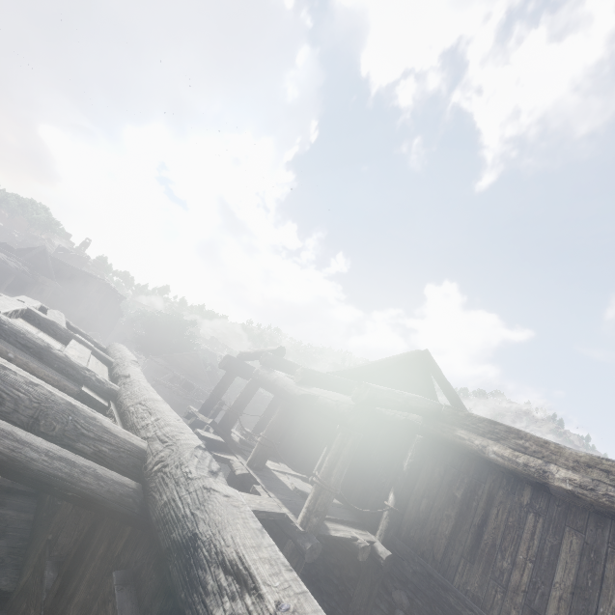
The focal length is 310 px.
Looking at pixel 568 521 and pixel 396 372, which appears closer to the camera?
pixel 568 521

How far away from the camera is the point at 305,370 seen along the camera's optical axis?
774 cm

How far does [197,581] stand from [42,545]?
4278 millimetres

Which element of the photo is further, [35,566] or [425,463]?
[425,463]

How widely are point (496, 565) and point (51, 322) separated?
8.72 metres

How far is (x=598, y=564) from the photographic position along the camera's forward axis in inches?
167

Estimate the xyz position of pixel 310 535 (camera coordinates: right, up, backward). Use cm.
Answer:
(5, -382, -512)

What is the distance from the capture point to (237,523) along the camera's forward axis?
1718mm

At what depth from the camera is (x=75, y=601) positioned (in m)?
2.69

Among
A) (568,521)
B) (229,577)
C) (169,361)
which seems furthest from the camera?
(169,361)

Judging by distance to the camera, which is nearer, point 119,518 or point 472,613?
point 119,518

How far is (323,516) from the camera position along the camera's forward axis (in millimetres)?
5305

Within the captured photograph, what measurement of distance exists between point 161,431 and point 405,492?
5.63 meters

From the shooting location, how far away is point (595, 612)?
13.2 feet

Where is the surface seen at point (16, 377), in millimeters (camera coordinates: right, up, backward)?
(-2150, -526, -2282)

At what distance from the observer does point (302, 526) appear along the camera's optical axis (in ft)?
17.1

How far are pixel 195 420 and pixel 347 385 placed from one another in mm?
5248

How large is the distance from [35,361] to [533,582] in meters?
7.59

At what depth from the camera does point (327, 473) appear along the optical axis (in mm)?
5446

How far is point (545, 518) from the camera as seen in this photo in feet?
15.9

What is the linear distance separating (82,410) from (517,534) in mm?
6439

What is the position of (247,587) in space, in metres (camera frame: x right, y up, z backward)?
(-0.26, -1.25, -1.36)

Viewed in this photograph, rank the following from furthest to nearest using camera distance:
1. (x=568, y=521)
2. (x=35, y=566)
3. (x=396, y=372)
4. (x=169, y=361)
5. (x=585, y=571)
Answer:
1. (x=169, y=361)
2. (x=396, y=372)
3. (x=568, y=521)
4. (x=585, y=571)
5. (x=35, y=566)
